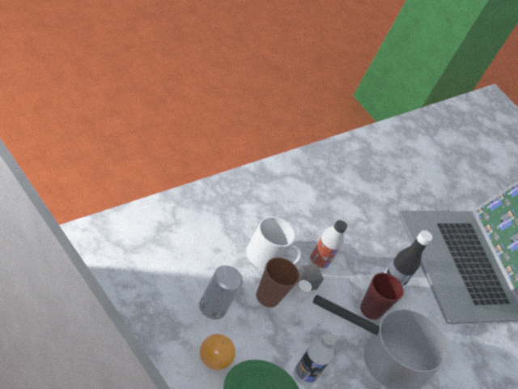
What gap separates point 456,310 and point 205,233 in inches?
25.76

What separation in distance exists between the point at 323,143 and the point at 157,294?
762mm

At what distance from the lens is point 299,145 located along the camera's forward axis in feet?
13.130

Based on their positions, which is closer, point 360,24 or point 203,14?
point 203,14

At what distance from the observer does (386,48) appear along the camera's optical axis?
4.099 m

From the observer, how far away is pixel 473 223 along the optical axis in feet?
9.489

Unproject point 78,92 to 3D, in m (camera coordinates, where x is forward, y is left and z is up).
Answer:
(3.782, 0.641, 0.360)

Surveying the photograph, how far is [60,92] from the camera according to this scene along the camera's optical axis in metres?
3.751

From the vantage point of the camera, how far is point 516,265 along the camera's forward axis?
278.3cm

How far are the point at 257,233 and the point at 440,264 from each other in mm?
536

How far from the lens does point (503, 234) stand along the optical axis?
2839mm

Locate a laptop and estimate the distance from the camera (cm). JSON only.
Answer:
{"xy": [472, 258], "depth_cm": 279.5}

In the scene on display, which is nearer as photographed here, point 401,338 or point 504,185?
point 401,338

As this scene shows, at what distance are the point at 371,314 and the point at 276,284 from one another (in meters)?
0.283

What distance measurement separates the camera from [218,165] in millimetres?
3783

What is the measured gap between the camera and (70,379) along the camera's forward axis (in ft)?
6.384

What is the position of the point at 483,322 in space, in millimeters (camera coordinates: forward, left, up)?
(2668, -562, -319)

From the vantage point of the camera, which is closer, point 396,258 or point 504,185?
point 396,258

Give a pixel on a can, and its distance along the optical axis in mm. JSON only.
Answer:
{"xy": [220, 292], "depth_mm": 2316}
